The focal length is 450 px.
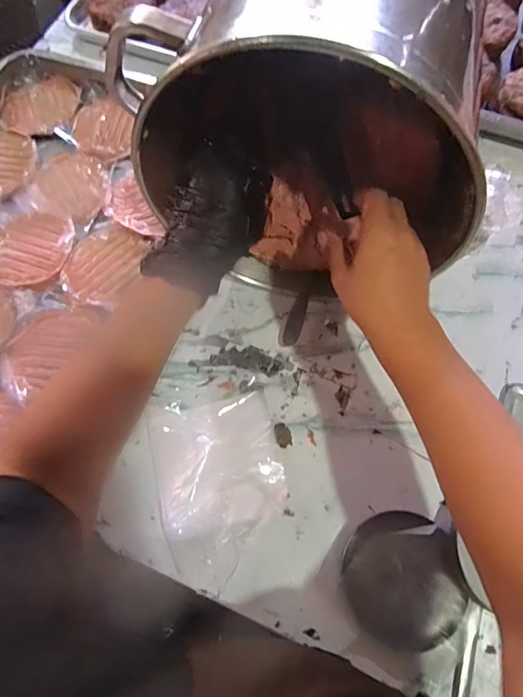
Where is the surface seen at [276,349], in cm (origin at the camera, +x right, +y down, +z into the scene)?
(1.8, 0.1, 52.2)

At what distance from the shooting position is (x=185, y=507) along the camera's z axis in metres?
0.455

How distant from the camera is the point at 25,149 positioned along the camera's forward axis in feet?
2.081

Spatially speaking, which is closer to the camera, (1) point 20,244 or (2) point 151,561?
(2) point 151,561

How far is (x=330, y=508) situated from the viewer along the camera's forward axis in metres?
0.460

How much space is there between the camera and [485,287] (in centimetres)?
53.8

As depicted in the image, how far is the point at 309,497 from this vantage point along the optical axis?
18.35 inches

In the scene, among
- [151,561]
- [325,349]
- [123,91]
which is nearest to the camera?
[123,91]

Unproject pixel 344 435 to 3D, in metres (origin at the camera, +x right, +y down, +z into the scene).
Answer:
(0.091, 0.095, 0.486)

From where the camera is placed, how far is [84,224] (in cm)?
57.5

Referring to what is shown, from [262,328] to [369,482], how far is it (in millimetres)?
209

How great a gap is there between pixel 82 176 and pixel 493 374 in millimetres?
581

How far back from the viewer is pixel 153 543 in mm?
455

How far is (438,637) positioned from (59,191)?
674 millimetres

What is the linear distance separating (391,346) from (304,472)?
19.7 centimetres

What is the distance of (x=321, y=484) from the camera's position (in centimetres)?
46.9

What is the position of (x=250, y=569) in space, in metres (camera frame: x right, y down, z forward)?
(-0.011, 0.219, 0.442)

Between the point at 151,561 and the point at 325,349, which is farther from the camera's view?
the point at 325,349

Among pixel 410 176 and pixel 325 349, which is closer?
pixel 410 176

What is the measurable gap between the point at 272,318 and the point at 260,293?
35 mm

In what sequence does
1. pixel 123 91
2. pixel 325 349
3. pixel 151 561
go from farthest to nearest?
pixel 325 349
pixel 151 561
pixel 123 91

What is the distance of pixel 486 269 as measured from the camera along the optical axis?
21.39 inches

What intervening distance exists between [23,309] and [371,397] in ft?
1.368
